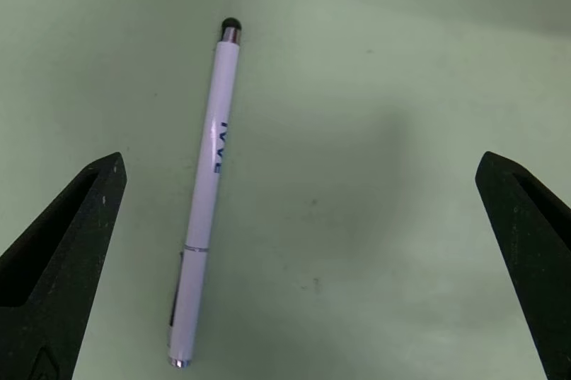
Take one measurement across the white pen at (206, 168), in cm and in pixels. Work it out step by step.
True size ~ 14.7 cm
Endpoints: (176, 366), (230, 17)
Size in pixels = sqrt((230 - 176)**2 + (366 - 17)**2) = 353 px
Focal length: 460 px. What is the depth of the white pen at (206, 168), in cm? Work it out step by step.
Depth = focal length * true size / size in pixels = 460 * 14.7 / 353 = 19.2 cm
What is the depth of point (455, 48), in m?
0.19
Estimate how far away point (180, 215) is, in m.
0.20
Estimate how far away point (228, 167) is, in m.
0.20
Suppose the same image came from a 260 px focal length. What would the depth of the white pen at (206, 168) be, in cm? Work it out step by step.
Depth = focal length * true size / size in pixels = 260 * 14.7 / 353 = 10.8 cm
